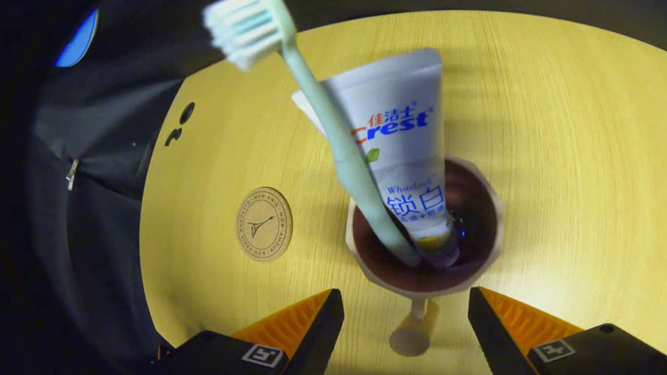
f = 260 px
Is the toothbrush near (326, 111) less than 1.3 in out from the lens? Answer yes or no.
Answer:
No
how far away is the toothpaste near (399, 143) from the camera in this shot
A rough figure will do. Tell me briefly.
Answer:
Somewhere near 3 in.
Compare the depth of the surface at (300, 174) and the surface at (229, 65). Which is farther? Answer in a sentence.
Answer:
The surface at (229, 65) is farther.
Please report the distance between the lens and the desk near (603, 205). A rough figure will do. Answer in a sentence.
Answer:
Its depth is about 5 in.
The surface at (533, 123) and the round coaster near (264, 223): which is further from the camera? Tell me briefly.
Answer:
The round coaster near (264, 223), I'd say.
In this picture, how far from the camera is the surface at (424, 159)? A rough figure will do. Answer in a sentence.
Answer:
I'd say 3 in.
How far does the surface at (293, 162) lie from the point of view of this shot? A rough figure will do. Tell me briefly.
Answer:
11 in, roughly.
From the viewpoint of this shot, is the surface at (390, 170) under 7 in away? Answer yes or no.
Answer:
Yes
